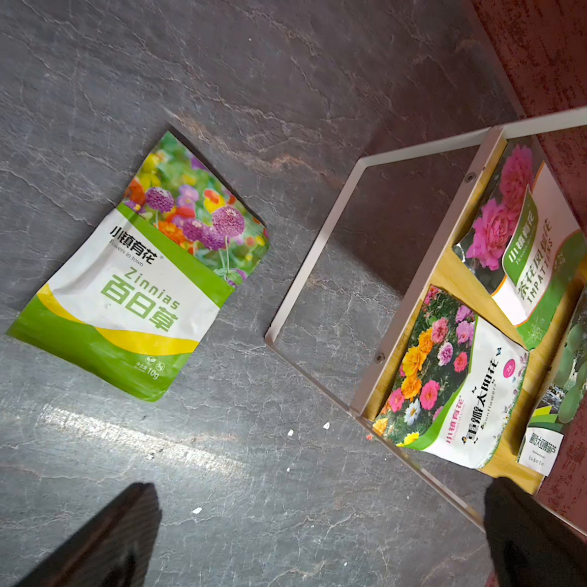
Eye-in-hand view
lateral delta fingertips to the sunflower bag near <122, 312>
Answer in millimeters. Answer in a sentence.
Seen from the wrist camera, the sunflower bag near <122, 312> is offset from the fingertips by 156 millimeters to the left.
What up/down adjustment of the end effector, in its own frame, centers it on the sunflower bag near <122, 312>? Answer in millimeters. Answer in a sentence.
The up/down offset of the sunflower bag near <122, 312> from the tool axis, in the end effector's frame, is 41 millimeters down.
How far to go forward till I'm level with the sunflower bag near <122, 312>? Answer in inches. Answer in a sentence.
Moving straight along its axis, the tool tip reaches the level of the sunflower bag near <122, 312> after 6.9 inches.
